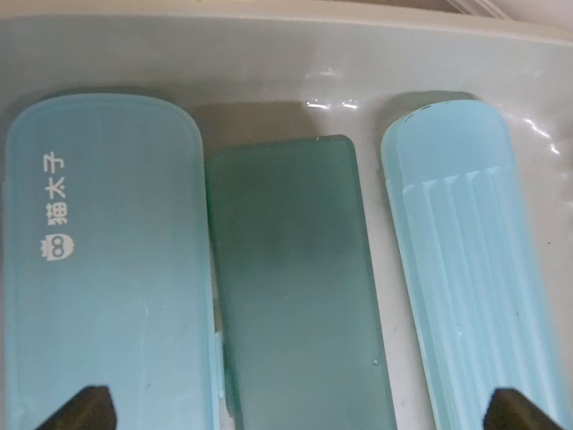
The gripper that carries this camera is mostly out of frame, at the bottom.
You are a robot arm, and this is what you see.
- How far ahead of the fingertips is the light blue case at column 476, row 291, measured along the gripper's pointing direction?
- about 0.093 m
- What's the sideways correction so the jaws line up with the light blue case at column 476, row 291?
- right 0.093 m
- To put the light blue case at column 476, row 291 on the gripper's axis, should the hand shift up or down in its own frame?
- down
